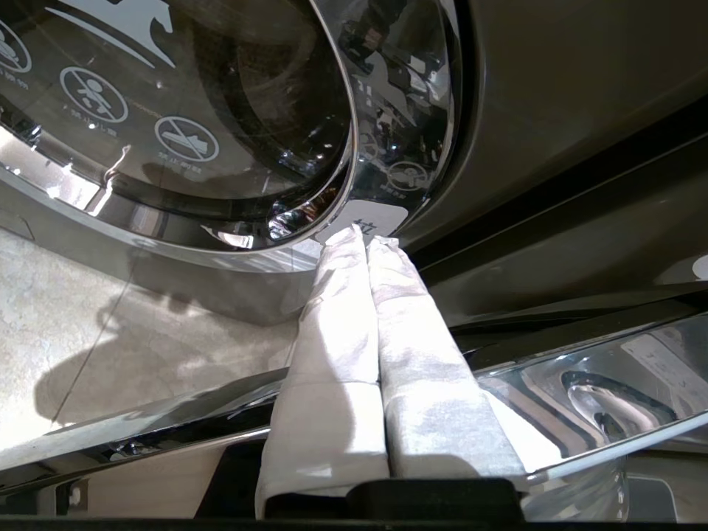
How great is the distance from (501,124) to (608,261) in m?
0.199

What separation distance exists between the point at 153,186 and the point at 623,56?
1.360 feet

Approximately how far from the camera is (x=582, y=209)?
406 mm

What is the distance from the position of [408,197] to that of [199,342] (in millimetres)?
656

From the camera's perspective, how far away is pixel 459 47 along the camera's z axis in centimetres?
25.8

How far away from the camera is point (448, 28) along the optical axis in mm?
250

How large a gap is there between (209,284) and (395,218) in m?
0.491

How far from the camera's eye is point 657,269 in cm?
40.1

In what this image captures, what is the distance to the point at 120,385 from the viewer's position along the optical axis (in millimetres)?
810

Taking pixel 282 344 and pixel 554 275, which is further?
pixel 282 344

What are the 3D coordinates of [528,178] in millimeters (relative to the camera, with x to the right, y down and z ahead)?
(122, -61, 349)

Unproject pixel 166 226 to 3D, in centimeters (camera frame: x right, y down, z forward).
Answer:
(-20.3, -4.1, 50.0)

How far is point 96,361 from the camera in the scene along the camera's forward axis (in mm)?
804

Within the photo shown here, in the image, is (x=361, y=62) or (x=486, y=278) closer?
(x=361, y=62)

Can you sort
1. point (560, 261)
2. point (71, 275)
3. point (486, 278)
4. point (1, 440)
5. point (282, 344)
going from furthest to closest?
point (282, 344) > point (71, 275) > point (1, 440) > point (486, 278) > point (560, 261)

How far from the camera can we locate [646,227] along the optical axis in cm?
37.5

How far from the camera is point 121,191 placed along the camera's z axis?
0.483m

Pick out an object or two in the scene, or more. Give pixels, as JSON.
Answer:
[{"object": "open door", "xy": [622, 376]}]
